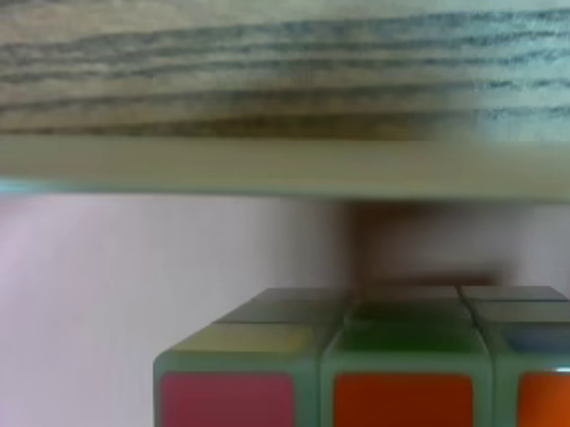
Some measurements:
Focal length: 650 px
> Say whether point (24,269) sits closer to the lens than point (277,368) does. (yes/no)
No.
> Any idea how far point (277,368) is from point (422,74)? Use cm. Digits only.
9.9
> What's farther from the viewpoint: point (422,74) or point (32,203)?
point (32,203)
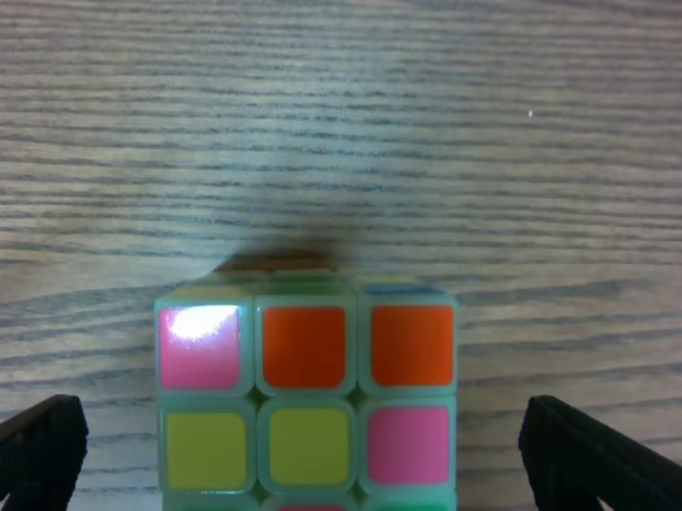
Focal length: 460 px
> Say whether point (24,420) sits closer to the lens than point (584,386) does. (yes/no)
Yes.
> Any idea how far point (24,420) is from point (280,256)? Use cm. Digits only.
7.9
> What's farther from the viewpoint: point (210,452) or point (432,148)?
point (432,148)
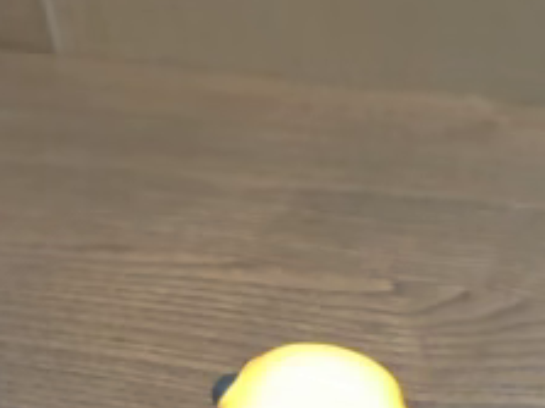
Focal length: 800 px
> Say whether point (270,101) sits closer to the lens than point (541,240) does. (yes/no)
No.
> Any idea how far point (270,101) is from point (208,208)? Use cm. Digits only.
15.7
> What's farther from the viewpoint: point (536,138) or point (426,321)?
point (536,138)
